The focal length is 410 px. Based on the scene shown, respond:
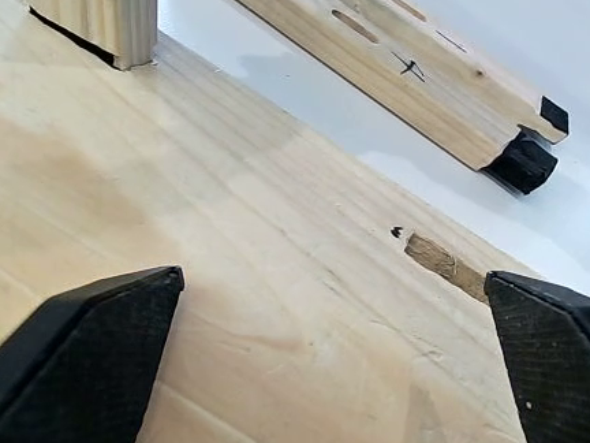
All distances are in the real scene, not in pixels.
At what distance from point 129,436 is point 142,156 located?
0.083 metres

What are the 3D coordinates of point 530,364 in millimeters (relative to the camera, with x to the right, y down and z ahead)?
(45, 28, 74)

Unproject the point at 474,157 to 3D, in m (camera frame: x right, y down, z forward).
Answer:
(0.096, -0.034, 0.214)

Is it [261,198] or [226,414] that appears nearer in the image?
[226,414]

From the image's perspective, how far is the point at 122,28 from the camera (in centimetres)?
14.8

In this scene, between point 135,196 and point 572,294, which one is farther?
point 135,196

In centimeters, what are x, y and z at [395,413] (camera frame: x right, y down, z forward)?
(2.6, 5.0, 10.2)

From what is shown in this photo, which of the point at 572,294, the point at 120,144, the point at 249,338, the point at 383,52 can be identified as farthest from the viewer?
the point at 383,52

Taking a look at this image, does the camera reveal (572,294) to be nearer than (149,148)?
Yes

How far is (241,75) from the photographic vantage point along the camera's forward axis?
208 mm

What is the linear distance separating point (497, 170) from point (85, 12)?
0.192 m

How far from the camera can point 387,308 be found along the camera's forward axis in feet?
0.383

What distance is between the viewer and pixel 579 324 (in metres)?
0.060

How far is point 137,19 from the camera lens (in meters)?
0.150

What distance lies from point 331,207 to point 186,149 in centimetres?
5.1

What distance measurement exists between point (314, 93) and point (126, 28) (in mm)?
96

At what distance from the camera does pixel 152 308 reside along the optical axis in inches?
3.45

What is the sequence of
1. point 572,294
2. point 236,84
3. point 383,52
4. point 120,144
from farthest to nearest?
point 383,52, point 236,84, point 120,144, point 572,294

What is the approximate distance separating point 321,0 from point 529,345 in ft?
0.734

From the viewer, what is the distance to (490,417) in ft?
0.337

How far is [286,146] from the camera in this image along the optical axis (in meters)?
0.152

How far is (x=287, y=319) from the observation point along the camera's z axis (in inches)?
4.18
